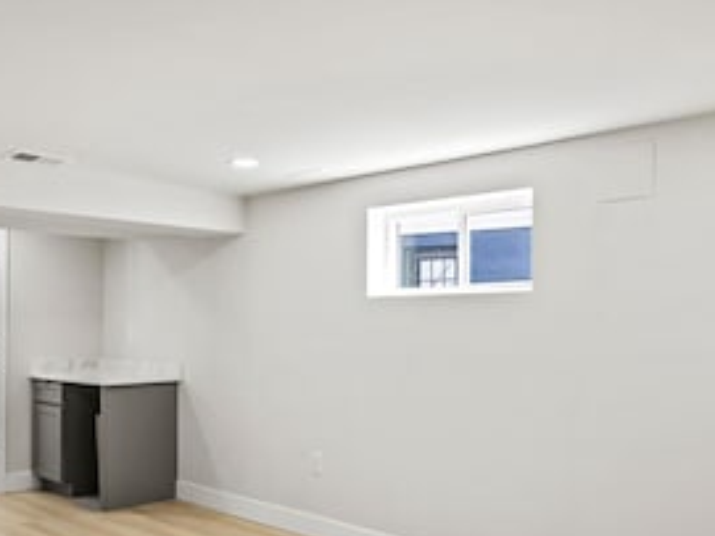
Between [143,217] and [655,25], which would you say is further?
[143,217]

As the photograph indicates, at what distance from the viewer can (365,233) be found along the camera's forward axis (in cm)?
455

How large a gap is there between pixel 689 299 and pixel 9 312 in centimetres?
464

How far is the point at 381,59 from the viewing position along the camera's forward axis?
2655mm

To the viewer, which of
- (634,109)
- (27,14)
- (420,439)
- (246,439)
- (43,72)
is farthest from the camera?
(246,439)

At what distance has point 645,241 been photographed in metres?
3.46

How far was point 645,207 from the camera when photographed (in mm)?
3478

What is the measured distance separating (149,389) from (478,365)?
8.43 ft

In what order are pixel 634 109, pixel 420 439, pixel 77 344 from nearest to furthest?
pixel 634 109 → pixel 420 439 → pixel 77 344

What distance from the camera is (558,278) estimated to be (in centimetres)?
371

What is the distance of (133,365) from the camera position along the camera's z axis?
19.5 ft

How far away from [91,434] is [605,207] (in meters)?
3.87

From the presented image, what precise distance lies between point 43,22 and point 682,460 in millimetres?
2855

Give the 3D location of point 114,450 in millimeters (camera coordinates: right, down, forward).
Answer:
(-1662, 1245, 5169)

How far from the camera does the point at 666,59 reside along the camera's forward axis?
2.69 m

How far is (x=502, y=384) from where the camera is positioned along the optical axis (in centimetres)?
385

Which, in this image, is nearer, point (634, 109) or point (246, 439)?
point (634, 109)

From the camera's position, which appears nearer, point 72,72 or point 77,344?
point 72,72

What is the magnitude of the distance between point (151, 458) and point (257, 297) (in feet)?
4.66

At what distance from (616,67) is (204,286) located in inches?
136

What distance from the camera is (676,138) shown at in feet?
11.2

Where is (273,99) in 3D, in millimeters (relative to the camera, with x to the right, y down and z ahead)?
(-332, -632, 3073)

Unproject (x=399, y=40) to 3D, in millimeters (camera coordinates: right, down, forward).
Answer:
(118, -677, 2491)
